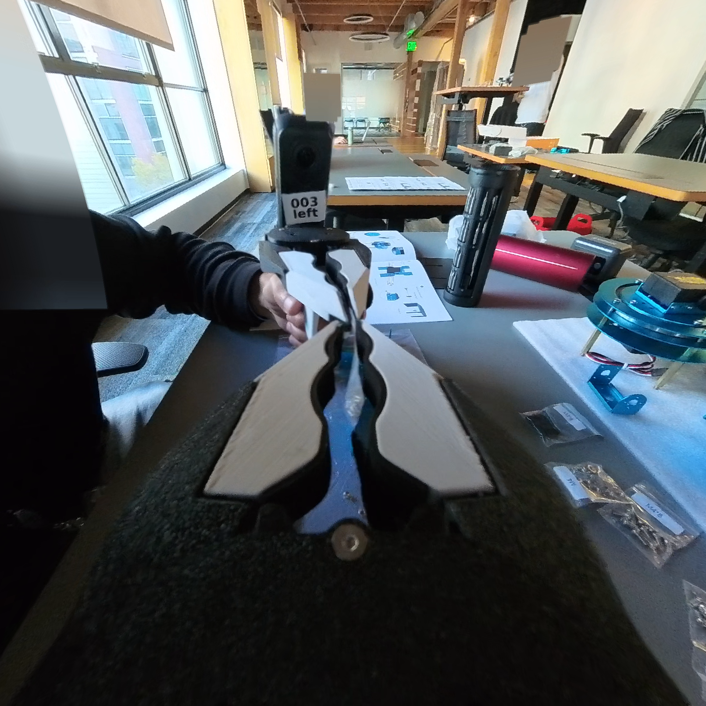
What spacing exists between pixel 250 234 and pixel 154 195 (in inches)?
33.93

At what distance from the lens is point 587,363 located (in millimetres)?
346

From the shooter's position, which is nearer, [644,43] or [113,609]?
[113,609]

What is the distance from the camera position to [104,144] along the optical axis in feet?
6.993

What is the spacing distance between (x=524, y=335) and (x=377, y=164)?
1588 millimetres

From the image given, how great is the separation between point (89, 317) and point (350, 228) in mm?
1487

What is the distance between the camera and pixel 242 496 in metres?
0.063

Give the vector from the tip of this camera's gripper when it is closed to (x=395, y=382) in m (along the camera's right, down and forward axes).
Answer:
(0.014, 0.024, -0.059)

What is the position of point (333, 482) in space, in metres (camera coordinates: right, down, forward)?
(-0.016, 0.105, 0.239)

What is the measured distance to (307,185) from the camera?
0.255m

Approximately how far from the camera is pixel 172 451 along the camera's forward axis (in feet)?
0.858

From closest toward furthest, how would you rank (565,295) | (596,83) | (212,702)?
1. (212,702)
2. (565,295)
3. (596,83)

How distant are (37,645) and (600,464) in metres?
0.402

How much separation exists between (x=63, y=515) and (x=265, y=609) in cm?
43.8

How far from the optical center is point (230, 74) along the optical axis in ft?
11.934

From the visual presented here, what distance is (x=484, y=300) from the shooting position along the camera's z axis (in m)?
0.467

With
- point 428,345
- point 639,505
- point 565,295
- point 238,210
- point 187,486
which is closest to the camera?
point 187,486

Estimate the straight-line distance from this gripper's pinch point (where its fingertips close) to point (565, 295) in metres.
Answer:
0.480

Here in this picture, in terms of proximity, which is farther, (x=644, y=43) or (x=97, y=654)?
(x=644, y=43)

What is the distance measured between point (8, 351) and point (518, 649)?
397mm

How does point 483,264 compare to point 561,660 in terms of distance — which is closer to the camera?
point 561,660

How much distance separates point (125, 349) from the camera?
552 mm

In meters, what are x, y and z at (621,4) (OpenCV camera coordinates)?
(3.765, -4.888, 4.152)

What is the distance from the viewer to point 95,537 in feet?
0.686

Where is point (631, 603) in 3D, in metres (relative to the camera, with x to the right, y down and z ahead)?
(0.169, 0.152, 0.180)

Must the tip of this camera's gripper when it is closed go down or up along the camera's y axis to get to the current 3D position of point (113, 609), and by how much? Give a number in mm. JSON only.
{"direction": "down", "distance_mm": 56}

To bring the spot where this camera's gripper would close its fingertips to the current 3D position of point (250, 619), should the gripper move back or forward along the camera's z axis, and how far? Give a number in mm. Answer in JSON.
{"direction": "back", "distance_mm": 109}
